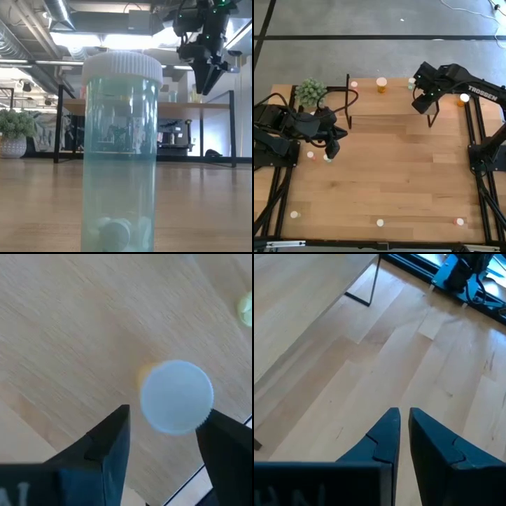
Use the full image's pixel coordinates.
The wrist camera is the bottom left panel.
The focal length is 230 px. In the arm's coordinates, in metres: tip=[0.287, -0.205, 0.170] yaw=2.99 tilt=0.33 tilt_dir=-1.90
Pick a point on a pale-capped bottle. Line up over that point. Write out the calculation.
Pale-capped bottle: at (176, 396)
Going straight down, the gripper lands at: (159, 417)
Gap right in the picture ~ 0.001 m
Gap up in the picture ~ 0.013 m
Picture right, in the arm's axes = (cos(yaw), sin(yaw)) = (cos(2.99), sin(2.99)) = (-0.989, 0.151)
Picture up, in the arm's axes = (-sin(yaw), cos(yaw)) = (-0.151, -0.989)
Move = gap right * picture right + gap up * picture up = 0.001 * (-0.989, 0.151) + 0.013 * (-0.151, -0.989) = (-0.003, -0.013) m
Target = tip + move = (0.287, -0.205) + (-0.003, -0.013) = (0.284, -0.218) m
Distance to move = sqrt((-0.003)**2 + (-0.013)**2) = 0.013 m
Lined up to begin with (within 0.02 m)? 0.013 < 0.02, so yes
